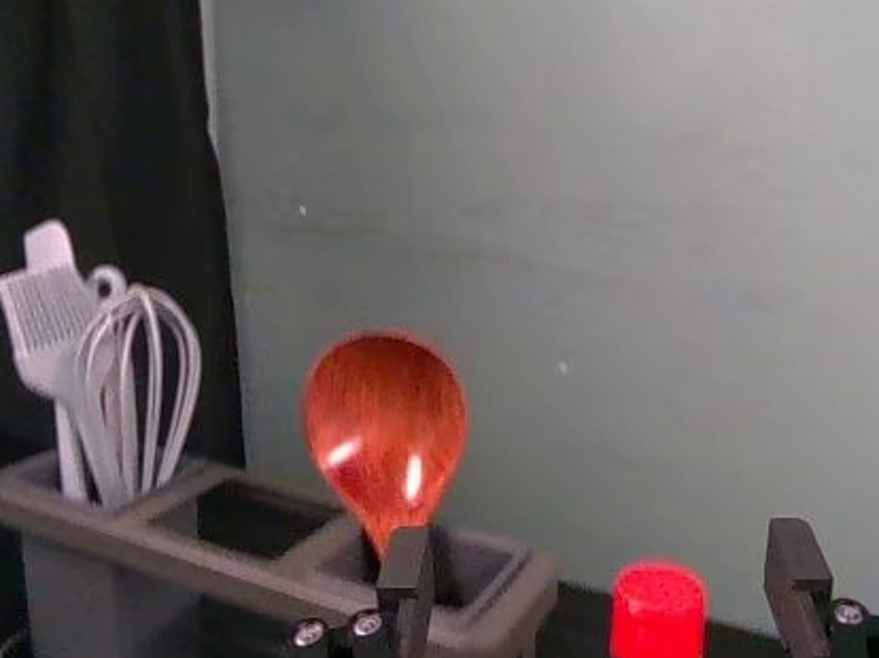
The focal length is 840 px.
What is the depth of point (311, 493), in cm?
33.9
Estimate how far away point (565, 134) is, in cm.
82.6
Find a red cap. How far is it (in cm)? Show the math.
Location: (659, 595)
Endpoints: (612, 618), (705, 618)
Apparent size = 705 − 612 = 93 px
True size ≈ 2.9 cm
Depth = focal length × true size / apparent size = 840 × 2.9 / 93 = 26.2 cm
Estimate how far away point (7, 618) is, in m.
0.496
